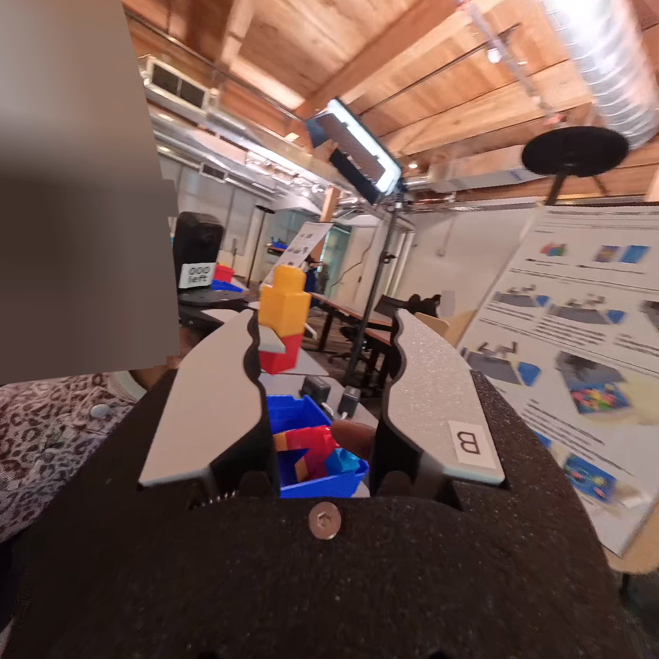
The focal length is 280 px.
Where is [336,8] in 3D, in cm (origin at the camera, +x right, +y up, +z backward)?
(7.0, 303.9, -261.7)

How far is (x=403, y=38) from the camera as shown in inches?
95.48

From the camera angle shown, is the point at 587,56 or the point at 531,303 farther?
the point at 587,56

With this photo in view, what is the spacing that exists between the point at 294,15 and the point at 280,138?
6.842 ft

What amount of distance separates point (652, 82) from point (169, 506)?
3.175 meters

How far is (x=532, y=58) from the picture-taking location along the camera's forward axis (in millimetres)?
2510

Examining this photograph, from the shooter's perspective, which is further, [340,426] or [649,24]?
[649,24]

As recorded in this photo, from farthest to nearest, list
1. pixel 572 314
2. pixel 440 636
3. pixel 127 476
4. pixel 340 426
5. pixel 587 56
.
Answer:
pixel 587 56 → pixel 572 314 → pixel 340 426 → pixel 127 476 → pixel 440 636

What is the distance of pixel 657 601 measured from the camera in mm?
1361

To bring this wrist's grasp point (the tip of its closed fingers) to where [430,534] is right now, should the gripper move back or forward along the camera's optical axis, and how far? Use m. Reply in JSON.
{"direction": "back", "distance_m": 0.096}

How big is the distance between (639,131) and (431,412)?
3363mm

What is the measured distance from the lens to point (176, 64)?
3.909 meters

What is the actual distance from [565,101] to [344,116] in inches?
119.33

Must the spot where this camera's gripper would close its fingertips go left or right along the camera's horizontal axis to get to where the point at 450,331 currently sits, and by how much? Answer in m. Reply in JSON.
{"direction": "right", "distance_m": 0.239}

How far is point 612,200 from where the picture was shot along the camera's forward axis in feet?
11.215

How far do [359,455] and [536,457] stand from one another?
0.256 feet

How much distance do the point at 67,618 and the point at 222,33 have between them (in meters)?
5.061

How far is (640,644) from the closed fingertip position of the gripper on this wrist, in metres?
2.060

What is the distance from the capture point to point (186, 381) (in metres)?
0.084

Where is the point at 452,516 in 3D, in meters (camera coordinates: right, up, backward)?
(0.023, -0.034, -0.051)

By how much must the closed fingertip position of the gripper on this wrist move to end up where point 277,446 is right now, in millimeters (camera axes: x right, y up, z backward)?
(-95, -225, -368)

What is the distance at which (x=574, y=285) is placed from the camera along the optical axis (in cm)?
41.8

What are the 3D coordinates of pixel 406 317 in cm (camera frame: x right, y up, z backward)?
(3.3, 0.5, -11.9)

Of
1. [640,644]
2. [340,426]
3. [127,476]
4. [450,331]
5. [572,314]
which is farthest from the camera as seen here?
[640,644]

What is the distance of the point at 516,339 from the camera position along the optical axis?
17.47 inches

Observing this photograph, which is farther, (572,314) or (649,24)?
(649,24)

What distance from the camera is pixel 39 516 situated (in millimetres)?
294
